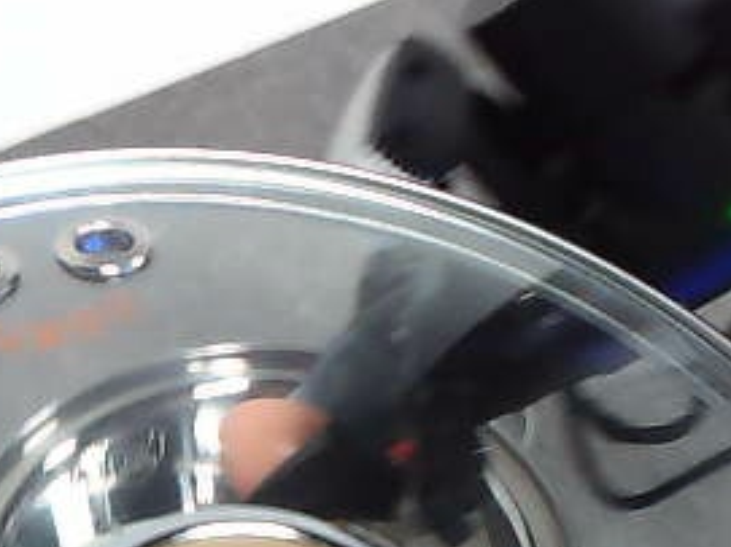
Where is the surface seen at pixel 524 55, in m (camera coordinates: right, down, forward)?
(0.041, -0.056, 0.335)

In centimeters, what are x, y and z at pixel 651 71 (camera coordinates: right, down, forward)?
(7.2, -5.1, 33.3)

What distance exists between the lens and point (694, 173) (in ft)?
1.132

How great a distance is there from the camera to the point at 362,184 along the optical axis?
0.213m

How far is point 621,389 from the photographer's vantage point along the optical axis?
0.657 ft

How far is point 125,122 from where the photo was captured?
0.944 meters

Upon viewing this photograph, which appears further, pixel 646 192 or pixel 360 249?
pixel 646 192

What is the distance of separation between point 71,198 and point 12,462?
4.6cm

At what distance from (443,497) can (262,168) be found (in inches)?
2.49

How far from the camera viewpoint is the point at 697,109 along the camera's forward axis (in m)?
0.339

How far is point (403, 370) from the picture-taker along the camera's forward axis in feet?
0.653

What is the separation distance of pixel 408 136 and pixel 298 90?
664 mm

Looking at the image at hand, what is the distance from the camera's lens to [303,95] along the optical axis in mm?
986

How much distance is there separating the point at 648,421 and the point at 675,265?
0.548 ft

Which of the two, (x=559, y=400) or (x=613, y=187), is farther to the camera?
(x=613, y=187)

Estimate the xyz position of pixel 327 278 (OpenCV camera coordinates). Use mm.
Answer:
(-6, 1, 203)

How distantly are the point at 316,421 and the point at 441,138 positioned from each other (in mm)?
160

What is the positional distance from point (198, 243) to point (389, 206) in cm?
3.4

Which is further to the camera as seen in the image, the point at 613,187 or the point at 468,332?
the point at 613,187

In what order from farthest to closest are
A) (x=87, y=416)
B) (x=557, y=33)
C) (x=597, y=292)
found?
(x=557, y=33)
(x=597, y=292)
(x=87, y=416)

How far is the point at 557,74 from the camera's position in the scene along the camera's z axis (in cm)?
33.5

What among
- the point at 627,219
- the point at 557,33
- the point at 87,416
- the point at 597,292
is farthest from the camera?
the point at 627,219

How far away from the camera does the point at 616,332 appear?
0.664 ft
